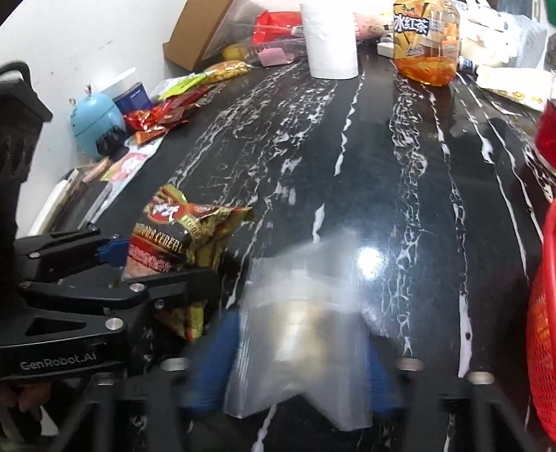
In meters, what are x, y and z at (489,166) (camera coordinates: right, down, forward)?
(0.194, -0.060, 0.171)

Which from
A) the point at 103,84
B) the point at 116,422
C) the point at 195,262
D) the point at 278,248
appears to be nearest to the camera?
the point at 116,422

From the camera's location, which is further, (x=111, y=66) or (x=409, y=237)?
(x=111, y=66)

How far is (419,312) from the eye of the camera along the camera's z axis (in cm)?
11.7

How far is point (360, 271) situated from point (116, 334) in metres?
0.127

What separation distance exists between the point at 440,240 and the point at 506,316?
0.068 meters

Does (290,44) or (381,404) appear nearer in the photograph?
(381,404)

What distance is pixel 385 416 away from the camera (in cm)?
5.4

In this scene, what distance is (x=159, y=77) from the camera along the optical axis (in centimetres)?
46.1

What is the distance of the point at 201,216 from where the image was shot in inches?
5.05

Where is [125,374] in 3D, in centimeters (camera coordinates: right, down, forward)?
(-5.8, 5.3, 7.0)

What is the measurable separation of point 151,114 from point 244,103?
149 mm

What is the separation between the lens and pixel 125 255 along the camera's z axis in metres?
0.145

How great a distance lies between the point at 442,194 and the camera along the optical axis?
0.534 feet

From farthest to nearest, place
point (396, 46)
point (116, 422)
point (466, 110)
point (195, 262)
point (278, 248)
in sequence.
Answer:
1. point (396, 46)
2. point (466, 110)
3. point (278, 248)
4. point (195, 262)
5. point (116, 422)

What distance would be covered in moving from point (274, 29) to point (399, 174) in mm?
431

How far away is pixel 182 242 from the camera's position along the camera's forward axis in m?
0.122

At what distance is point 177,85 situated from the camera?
1.175 feet

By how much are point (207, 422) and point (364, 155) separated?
0.224m

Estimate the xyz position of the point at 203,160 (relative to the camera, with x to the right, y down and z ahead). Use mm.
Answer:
(-77, -68, 250)

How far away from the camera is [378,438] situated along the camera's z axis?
82 millimetres

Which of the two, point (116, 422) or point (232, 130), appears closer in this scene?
point (116, 422)

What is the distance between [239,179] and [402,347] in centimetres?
17.7
